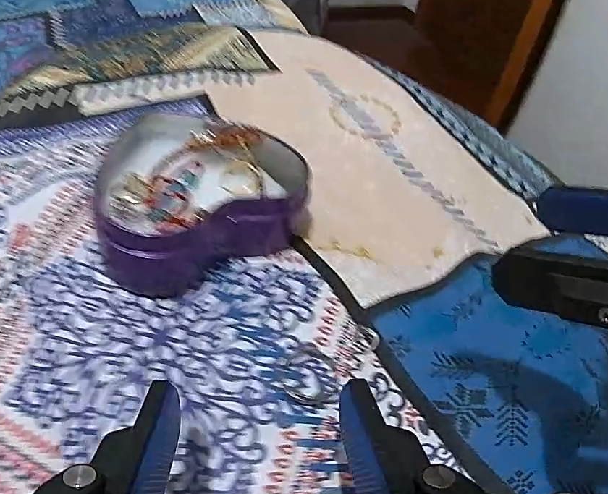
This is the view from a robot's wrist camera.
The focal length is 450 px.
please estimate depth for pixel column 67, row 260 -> ~18.1cm
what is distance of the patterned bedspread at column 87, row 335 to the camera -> ~16.0cm
